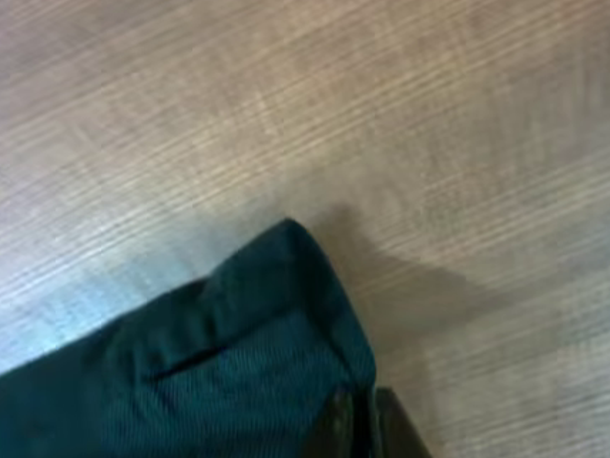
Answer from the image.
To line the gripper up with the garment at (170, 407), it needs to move 5.6 cm to the left.
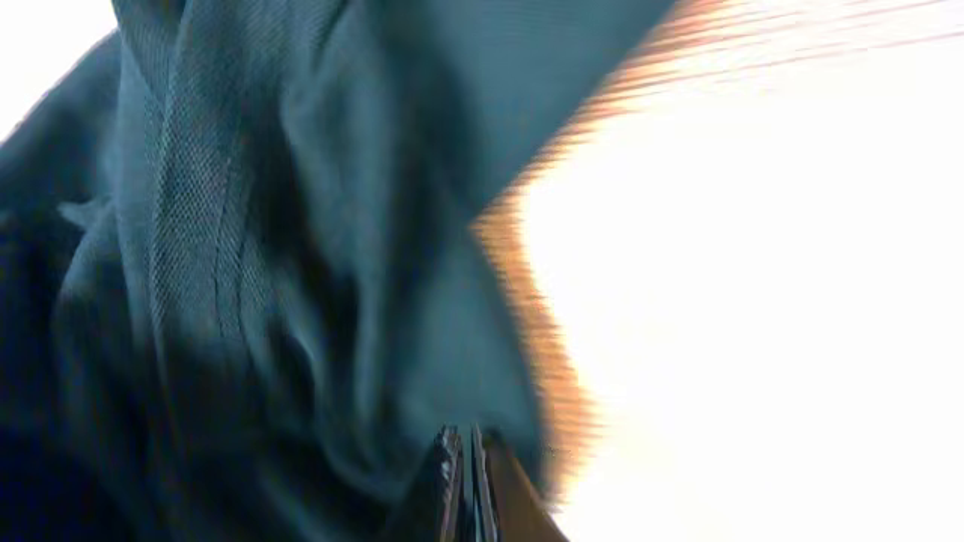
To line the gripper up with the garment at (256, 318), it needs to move 5.9 cm to the left.
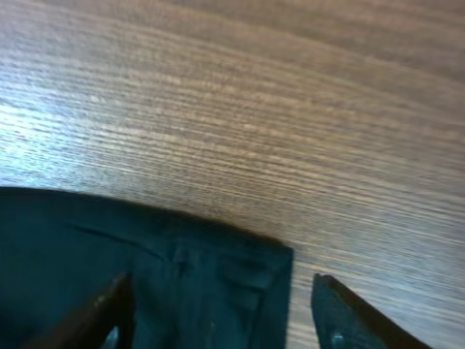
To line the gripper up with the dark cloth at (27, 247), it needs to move 9.5 cm to the left.
